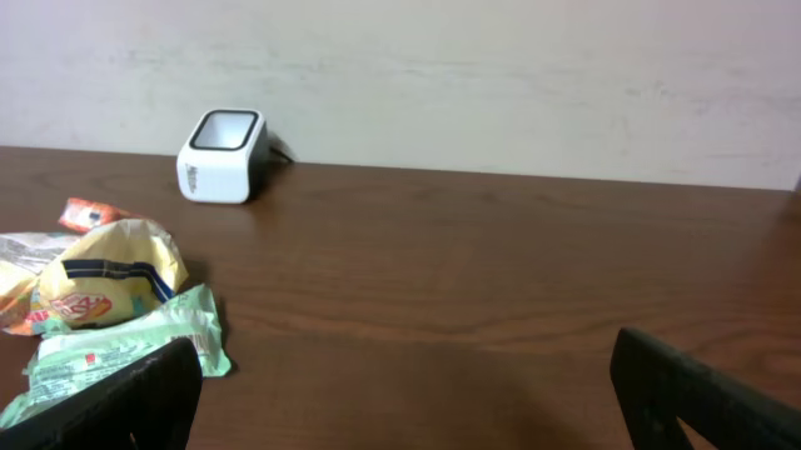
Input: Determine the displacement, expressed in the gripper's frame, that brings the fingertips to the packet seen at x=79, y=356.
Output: left 20.3 centimetres, then down 11.3 centimetres, then forward 12.5 centimetres
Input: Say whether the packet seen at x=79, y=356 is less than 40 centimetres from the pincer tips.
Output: yes
